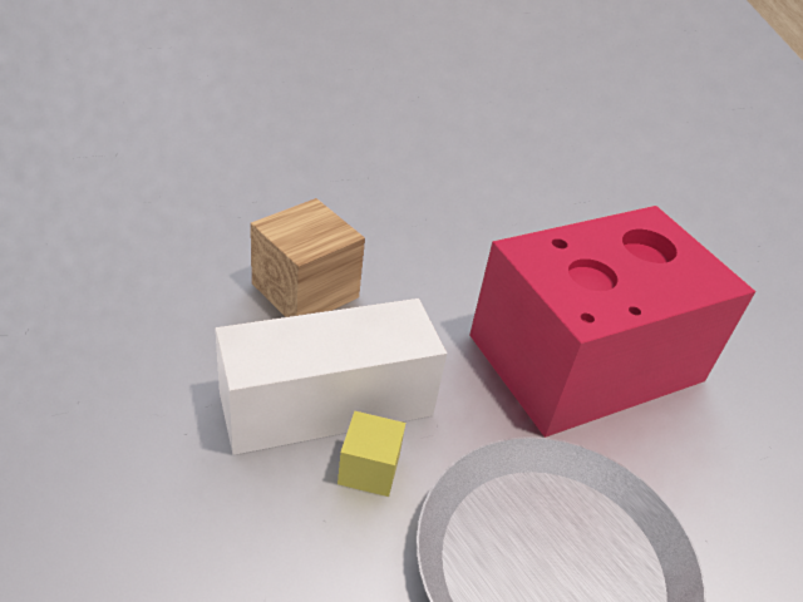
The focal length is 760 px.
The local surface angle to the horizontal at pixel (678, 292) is 0 deg.
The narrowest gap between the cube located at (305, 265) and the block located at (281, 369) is 4 centimetres.
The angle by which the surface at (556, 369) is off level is 90 deg.
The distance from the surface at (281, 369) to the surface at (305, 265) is 9 centimetres.
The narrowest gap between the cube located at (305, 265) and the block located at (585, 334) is 8 centimetres.
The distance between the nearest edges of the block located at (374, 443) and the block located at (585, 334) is 8 centimetres.
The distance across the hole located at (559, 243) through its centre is 1 centimetre.
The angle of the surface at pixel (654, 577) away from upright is 90 deg.
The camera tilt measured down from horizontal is 42 deg.
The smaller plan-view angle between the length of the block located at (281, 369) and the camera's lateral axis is 19 deg.
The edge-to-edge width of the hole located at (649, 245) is 3 centimetres.
